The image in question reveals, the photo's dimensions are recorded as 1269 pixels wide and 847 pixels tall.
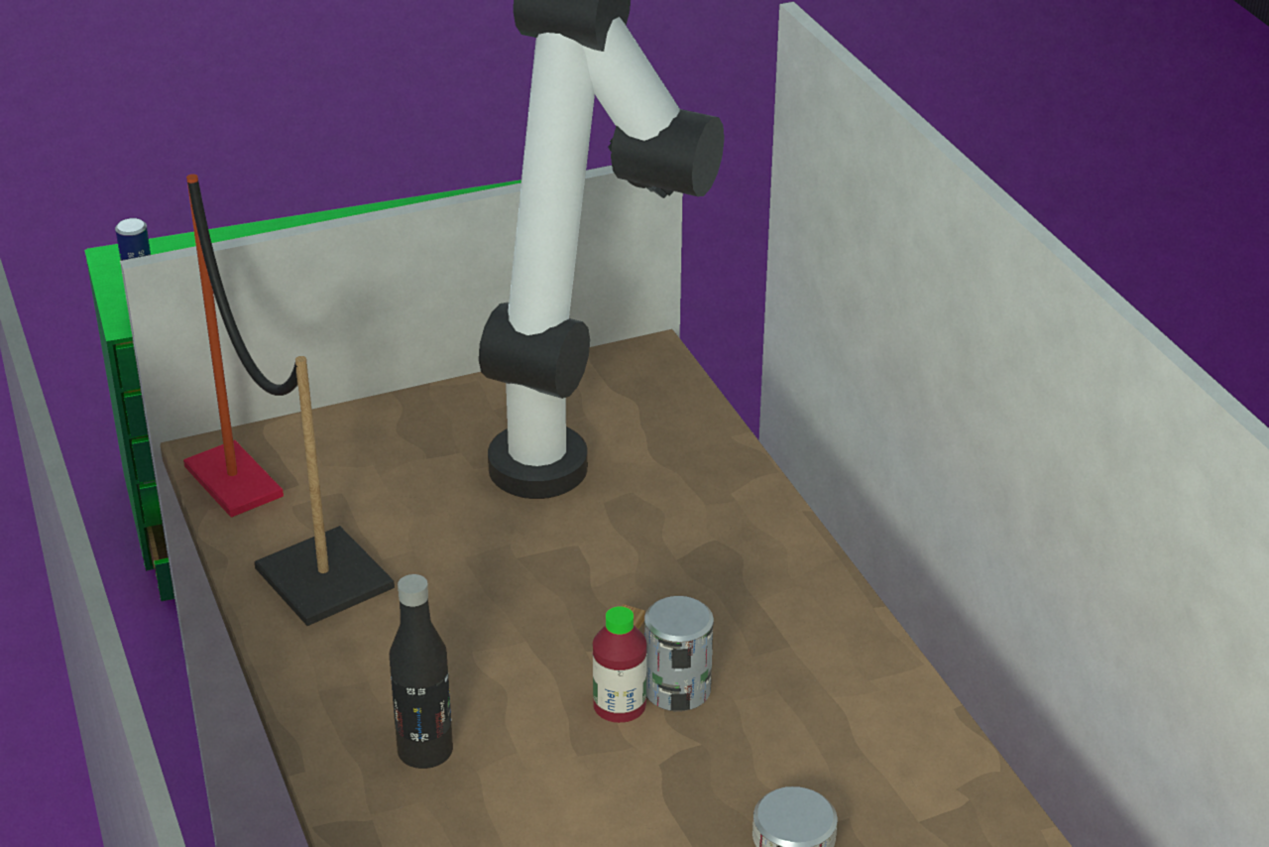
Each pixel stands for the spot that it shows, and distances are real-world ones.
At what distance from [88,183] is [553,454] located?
2771mm

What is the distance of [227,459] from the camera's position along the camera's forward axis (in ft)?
8.556

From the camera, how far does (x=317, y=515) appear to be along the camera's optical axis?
2.419 metres

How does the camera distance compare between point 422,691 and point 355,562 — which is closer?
point 422,691

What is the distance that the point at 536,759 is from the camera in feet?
7.361

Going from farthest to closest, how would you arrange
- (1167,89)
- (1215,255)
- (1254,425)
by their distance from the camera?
(1167,89)
(1215,255)
(1254,425)

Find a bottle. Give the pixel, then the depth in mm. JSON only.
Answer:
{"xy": [620, 667], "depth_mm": 2242}

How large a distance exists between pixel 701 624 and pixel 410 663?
32.1 cm

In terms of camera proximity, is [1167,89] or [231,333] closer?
[231,333]

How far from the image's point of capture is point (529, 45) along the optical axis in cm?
565.0

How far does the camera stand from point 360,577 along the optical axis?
96.98 inches

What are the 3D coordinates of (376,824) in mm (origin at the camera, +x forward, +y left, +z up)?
(2166, 267, -414)

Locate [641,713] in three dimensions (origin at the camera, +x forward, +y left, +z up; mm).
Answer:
(2299, -8, -318)

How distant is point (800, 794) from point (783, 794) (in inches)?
0.68

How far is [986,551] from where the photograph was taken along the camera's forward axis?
8.256ft

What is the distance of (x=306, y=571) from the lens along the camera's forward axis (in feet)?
8.110

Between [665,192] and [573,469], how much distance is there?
0.374 metres

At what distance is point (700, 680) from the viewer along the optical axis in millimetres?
2283
